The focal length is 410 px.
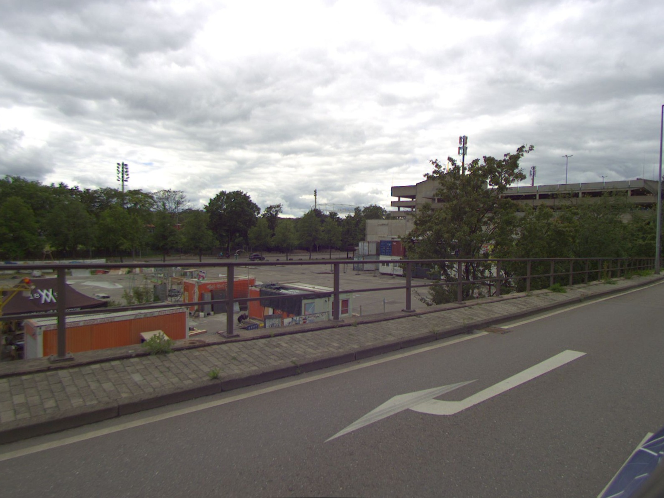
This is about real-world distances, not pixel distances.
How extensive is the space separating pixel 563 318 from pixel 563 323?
1.90ft

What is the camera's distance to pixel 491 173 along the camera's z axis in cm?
1772

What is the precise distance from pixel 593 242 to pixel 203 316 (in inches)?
1075

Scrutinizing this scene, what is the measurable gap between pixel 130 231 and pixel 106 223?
13.8 feet

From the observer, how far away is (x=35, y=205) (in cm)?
7602

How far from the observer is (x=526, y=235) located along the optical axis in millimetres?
16615

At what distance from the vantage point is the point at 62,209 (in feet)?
219

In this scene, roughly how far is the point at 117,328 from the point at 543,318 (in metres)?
15.8

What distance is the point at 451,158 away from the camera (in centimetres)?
1685

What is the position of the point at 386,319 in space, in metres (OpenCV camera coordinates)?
(4.43, 5.47, 33.31)

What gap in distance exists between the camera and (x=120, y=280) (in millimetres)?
56250

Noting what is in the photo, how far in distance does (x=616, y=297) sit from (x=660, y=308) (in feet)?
8.68

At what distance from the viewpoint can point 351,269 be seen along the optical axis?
8009 centimetres

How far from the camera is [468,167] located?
18.4m

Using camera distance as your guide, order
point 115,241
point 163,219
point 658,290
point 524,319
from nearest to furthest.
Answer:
point 524,319 → point 658,290 → point 115,241 → point 163,219

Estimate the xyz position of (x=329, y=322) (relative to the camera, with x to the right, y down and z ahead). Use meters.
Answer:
(-0.20, 4.77, 28.00)

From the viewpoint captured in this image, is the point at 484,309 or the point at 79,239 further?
the point at 79,239

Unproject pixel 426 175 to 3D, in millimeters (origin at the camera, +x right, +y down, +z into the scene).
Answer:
(4205, -3144, 18356)

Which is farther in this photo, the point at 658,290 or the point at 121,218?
the point at 121,218

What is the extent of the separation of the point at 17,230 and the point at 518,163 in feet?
236

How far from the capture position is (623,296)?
45.1 ft

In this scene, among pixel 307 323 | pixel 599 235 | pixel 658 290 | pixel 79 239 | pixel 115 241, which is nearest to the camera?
pixel 658 290

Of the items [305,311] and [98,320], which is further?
[305,311]
